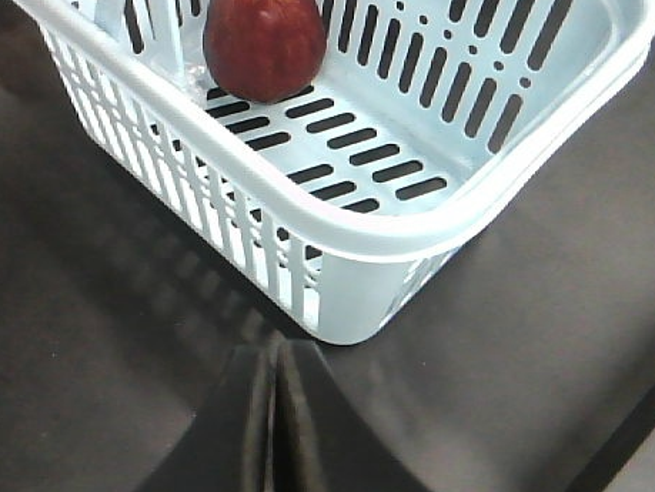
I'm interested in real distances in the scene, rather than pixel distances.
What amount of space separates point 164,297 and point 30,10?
0.516 ft

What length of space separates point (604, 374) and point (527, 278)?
0.060m

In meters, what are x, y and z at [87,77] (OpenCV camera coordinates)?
(-0.115, -0.081, 0.329)

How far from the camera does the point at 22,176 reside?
0.405m

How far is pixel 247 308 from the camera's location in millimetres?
371

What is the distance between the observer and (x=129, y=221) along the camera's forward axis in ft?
1.292

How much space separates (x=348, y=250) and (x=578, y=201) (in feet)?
0.763

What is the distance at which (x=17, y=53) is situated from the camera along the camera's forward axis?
17.95 inches

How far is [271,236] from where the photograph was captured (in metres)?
0.289

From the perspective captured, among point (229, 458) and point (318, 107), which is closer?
point (229, 458)

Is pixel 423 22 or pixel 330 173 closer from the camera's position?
pixel 423 22

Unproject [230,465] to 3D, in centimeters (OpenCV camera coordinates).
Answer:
(-1.1, 2.5, 8.0)

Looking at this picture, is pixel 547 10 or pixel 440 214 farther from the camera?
pixel 547 10

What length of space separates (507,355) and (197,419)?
298mm

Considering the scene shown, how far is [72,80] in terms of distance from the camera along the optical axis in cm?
34.7

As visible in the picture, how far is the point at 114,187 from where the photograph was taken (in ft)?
1.329

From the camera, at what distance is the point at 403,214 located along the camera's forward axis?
407 mm

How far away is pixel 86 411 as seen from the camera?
1.106 feet

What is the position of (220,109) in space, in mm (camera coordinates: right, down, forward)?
(-68, -87, 443)

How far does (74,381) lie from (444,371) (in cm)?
18.3

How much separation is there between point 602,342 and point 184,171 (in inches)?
8.92

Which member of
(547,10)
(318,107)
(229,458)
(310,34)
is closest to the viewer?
(229,458)

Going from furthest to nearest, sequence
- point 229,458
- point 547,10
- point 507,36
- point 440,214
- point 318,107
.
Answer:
point 318,107, point 507,36, point 547,10, point 440,214, point 229,458
